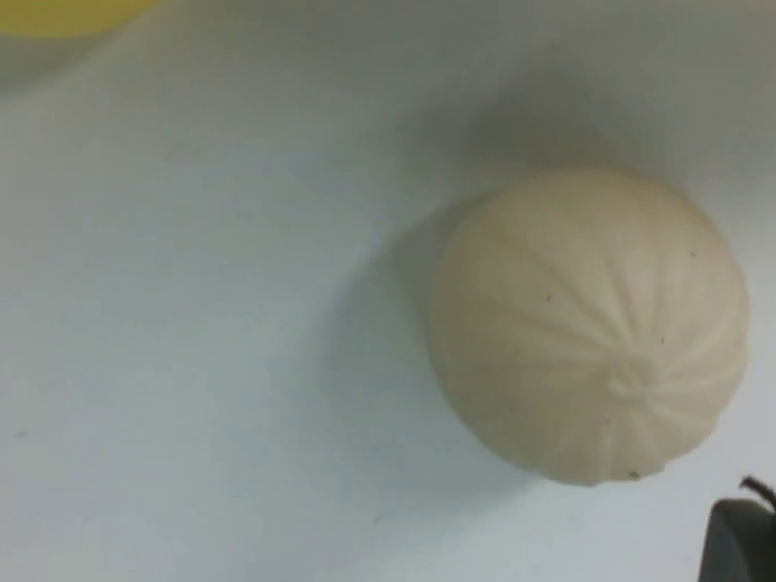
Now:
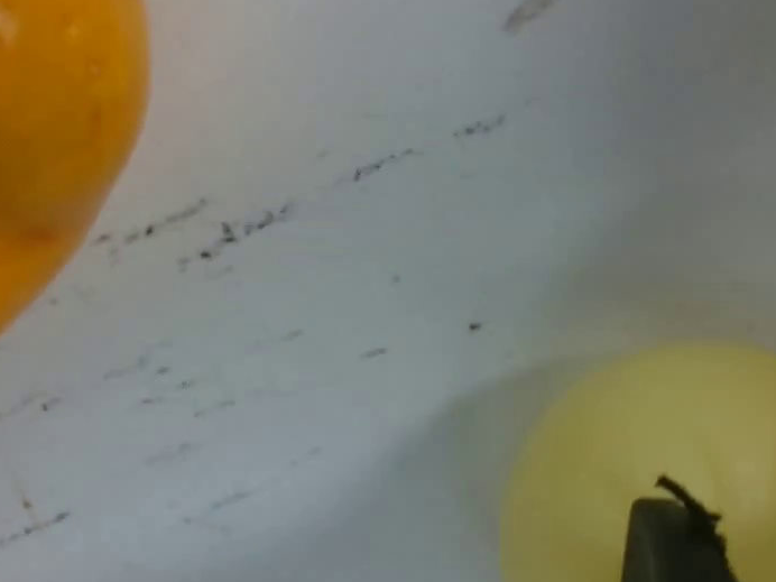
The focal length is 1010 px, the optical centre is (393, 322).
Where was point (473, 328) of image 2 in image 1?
out of view
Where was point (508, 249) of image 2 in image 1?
out of view
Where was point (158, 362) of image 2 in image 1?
out of view
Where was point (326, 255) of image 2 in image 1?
out of view
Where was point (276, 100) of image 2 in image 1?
out of view
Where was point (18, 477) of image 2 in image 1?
out of view
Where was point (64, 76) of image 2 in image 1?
out of view
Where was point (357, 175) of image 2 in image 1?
out of view
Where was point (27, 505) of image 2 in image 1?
out of view
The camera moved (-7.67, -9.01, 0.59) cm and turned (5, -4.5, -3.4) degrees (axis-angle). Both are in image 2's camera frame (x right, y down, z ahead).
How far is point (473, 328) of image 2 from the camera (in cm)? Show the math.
Match in image 1: out of view, so can't triangulate
Depth by eye: about 15.6 cm
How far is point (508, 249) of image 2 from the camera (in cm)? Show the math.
Match in image 1: out of view, so can't triangulate
Depth by eye: about 15.4 cm
